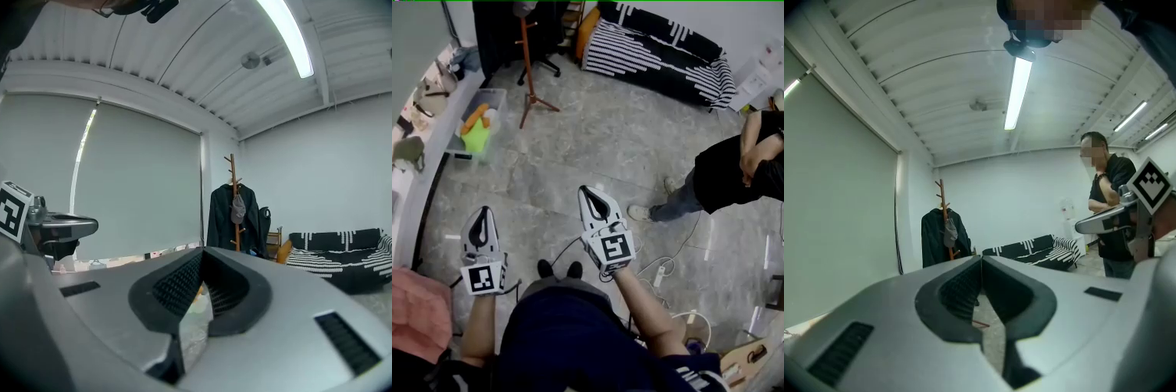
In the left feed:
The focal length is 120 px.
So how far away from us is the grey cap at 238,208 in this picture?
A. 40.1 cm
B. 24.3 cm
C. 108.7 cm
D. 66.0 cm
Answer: C
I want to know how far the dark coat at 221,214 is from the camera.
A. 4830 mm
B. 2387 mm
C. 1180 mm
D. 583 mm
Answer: C
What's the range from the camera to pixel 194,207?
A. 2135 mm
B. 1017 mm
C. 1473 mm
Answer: A
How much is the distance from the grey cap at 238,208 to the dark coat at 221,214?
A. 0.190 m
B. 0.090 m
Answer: A
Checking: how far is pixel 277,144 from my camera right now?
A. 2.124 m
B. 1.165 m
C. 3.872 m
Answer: A
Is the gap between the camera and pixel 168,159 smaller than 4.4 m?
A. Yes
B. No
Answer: A
